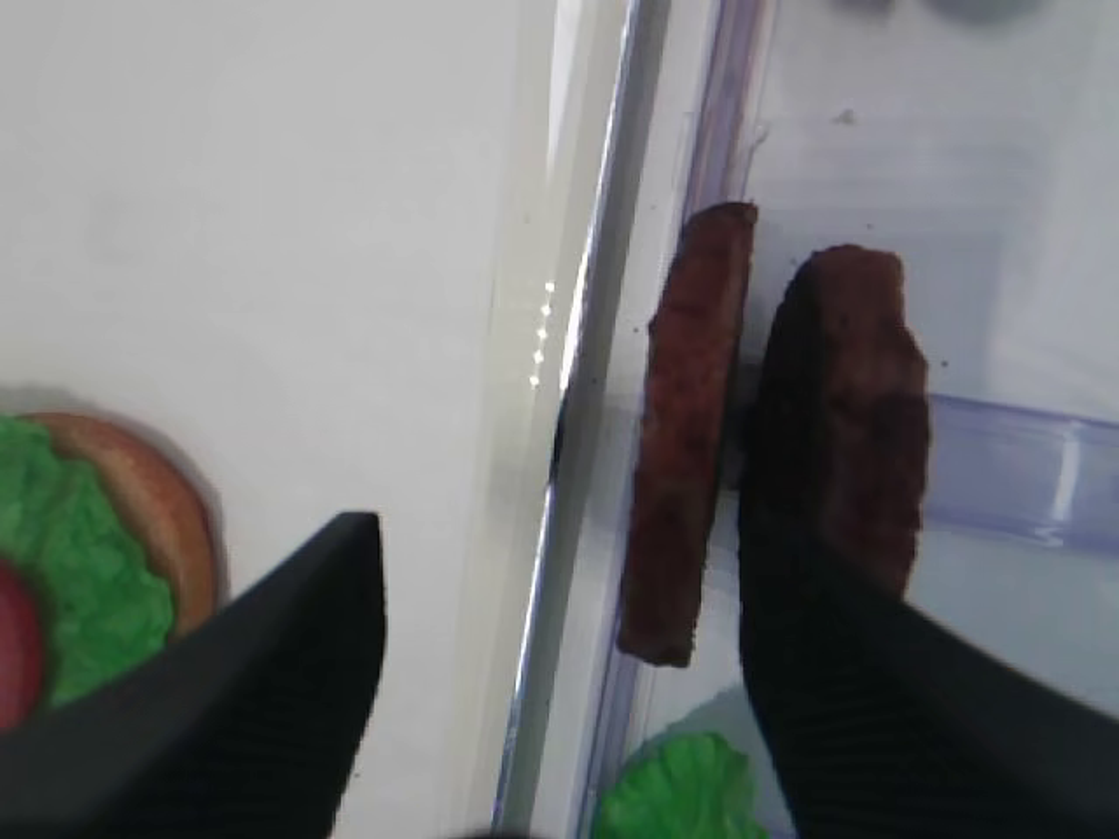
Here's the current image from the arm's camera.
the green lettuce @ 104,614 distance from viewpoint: 8.7 in.
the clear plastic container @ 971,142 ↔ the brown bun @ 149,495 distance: 9.0 in.
